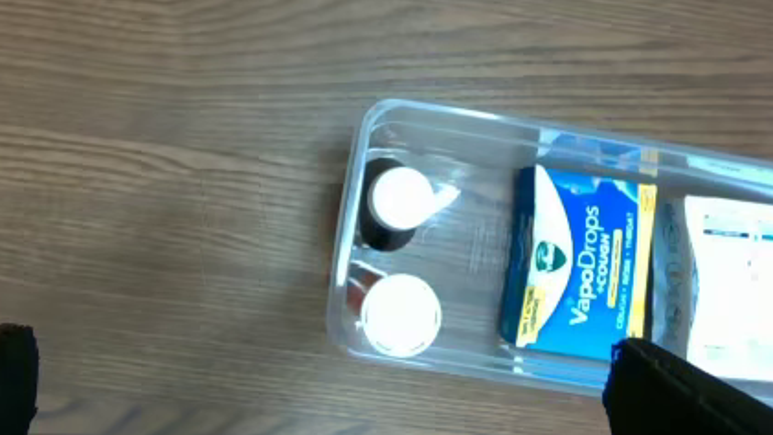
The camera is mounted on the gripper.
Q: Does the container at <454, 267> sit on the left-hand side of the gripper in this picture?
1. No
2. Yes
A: 1. No
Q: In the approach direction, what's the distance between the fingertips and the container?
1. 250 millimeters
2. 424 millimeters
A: 1. 250 millimeters
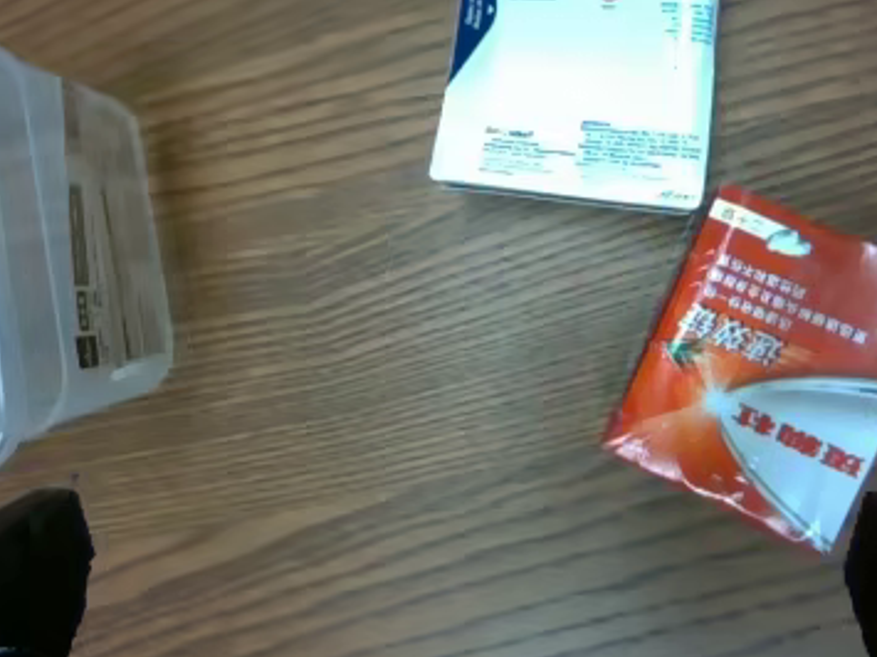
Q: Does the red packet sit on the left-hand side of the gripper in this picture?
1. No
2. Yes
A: 1. No
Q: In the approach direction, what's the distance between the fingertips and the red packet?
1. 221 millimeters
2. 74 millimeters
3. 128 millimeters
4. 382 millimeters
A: 3. 128 millimeters
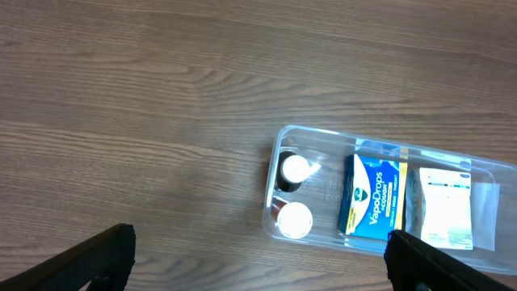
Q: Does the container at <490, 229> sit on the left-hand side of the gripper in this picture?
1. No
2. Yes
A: 1. No
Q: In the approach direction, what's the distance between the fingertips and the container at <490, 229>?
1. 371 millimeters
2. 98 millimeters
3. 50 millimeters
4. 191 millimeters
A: 4. 191 millimeters
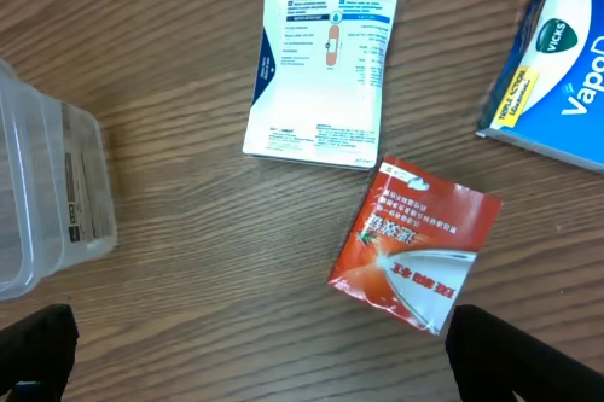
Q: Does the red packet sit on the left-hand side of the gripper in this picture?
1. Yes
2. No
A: 2. No
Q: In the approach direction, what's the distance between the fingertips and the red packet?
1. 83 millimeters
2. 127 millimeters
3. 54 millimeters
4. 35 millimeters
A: 2. 127 millimeters
